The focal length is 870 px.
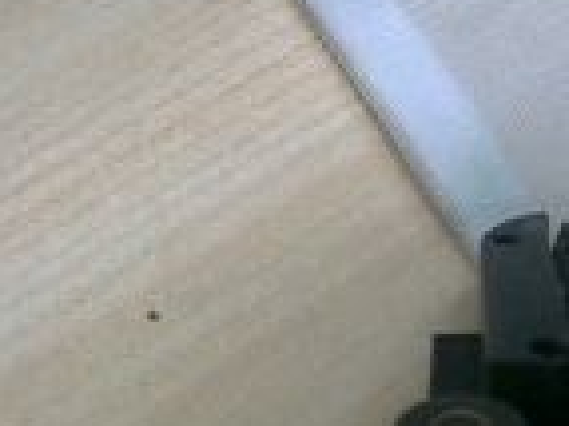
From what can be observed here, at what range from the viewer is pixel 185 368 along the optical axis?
0.12m

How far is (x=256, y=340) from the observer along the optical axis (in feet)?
0.41

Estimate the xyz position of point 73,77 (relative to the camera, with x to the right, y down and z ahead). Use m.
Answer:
(-0.028, -0.019, 0.130)

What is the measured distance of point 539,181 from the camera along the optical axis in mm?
127

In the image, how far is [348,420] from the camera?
0.404 feet

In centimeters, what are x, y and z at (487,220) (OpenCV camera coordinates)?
(3.0, 0.1, 12.6)

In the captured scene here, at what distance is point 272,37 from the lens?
13.2 cm

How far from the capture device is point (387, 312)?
0.411 ft

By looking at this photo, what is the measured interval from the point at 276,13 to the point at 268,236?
1.31 inches

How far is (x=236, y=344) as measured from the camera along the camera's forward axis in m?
0.12

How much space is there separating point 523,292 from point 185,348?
2.25 inches

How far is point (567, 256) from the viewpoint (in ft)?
0.30

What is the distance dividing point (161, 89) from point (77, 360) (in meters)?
0.04

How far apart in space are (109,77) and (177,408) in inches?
1.85

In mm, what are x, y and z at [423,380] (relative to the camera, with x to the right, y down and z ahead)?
(20, 24, 124)

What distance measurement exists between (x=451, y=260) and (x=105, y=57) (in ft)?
0.19

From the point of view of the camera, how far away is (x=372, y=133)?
0.13 meters

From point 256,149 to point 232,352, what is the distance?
0.095ft
